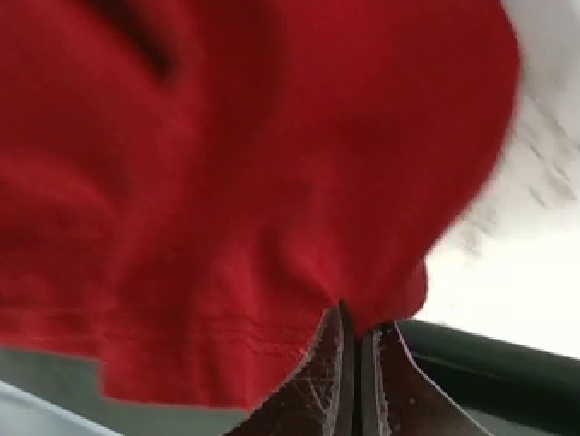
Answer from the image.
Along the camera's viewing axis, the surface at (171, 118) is 19.9 centimeters out.
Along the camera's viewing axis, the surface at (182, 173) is 19.9 centimeters out.
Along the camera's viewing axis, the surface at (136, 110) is 21.6 centimeters out.
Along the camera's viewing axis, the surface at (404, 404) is 8.9 centimeters out.
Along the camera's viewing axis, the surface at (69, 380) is 43.6 centimeters out.
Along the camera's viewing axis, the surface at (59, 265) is 23.5 centimeters out.
